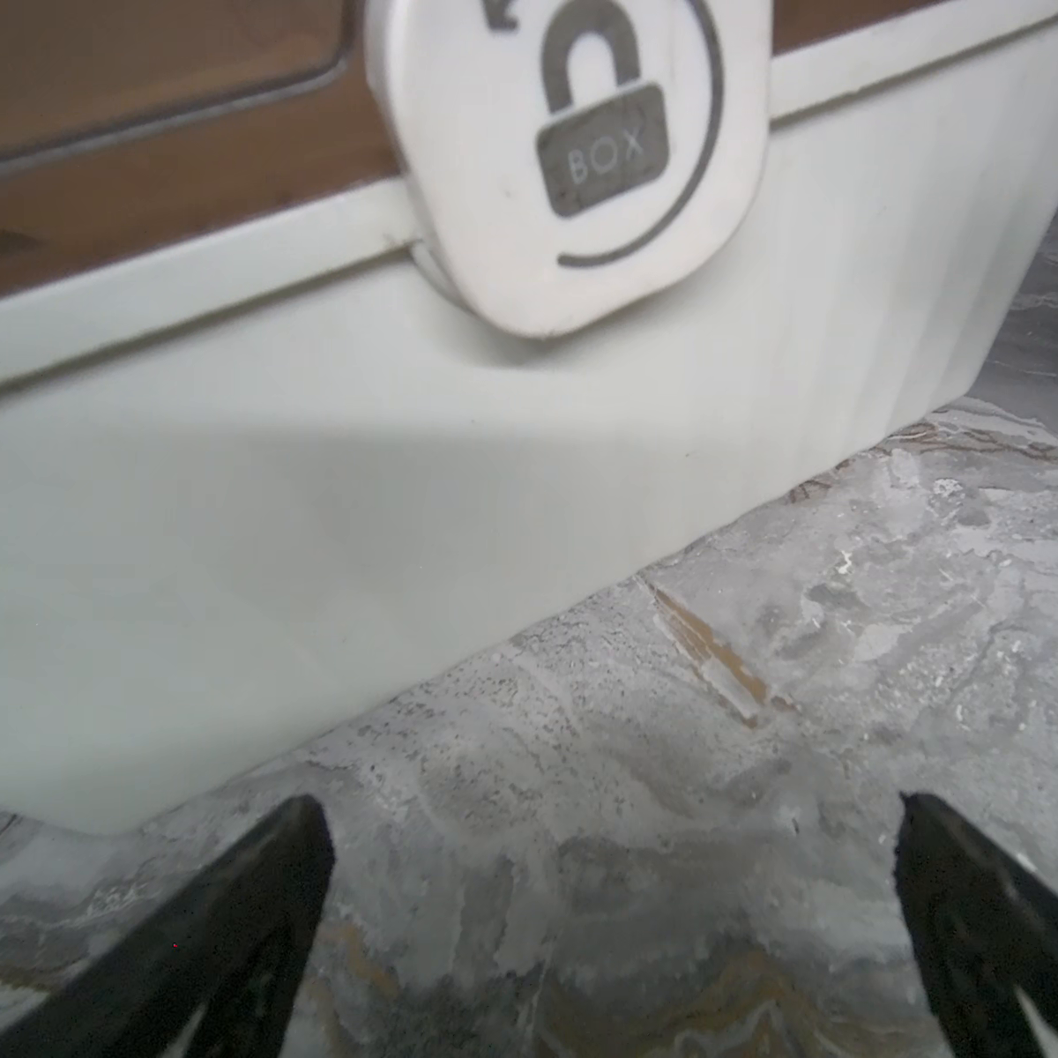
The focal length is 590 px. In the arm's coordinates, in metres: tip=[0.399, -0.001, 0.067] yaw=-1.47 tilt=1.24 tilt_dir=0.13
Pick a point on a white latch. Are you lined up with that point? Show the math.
White latch: pixel (578, 119)
Going straight down, the gripper lands at: (641, 918)
Error right in the picture ≈ 0.003 m
Error up in the picture ≈ 0.054 m
Picture right, in the arm's axes = (cos(yaw), sin(yaw)) = (cos(-1.47), sin(-1.47)) = (0.101, -0.995)
Picture up, in the arm's axes = (-sin(yaw), cos(yaw)) = (0.995, 0.101)
Move = error right * picture right + error up * picture up = 0.003 * (0.101, -0.995) + 0.054 * (0.995, 0.101) = (0.054, 0.002) m
New position = tip + move = (0.399, -0.001) + (0.054, 0.002) = (0.453, 0.001) m
Length of the move = sqrt(0.054^2 + 0.002^2) = 0.054 m
Lined up (within 0.02 m)? 0.054 >= 0.02, so no
